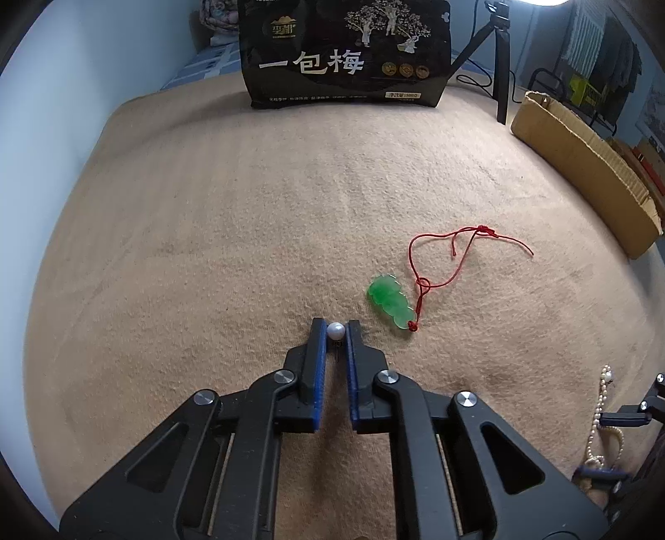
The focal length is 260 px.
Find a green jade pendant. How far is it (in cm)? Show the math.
Location: (384, 291)
Edges: (373, 280), (415, 319)
Size in the image = sqrt((415 - 373)**2 + (319 - 280)**2) = 57 px
True size ~ 3.0 cm
Depth = focal length * true size / size in the image = 260 * 3.0 / 57 = 13.7 cm
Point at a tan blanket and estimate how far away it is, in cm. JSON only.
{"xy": [215, 224], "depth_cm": 15.2}
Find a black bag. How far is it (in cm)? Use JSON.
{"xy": [303, 51], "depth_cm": 19.6}
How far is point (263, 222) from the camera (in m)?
0.153
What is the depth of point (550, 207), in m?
0.176
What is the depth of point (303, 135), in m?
0.207
